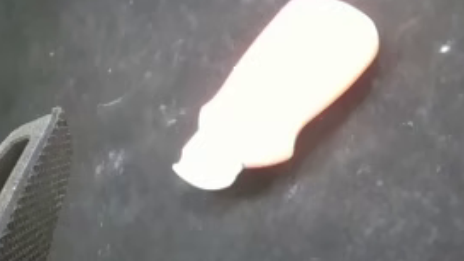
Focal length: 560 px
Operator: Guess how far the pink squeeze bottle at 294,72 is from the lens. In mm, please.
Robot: It's roughly 272 mm from the lens.
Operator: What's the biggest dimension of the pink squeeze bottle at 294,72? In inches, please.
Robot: Looks like 4.7 in.
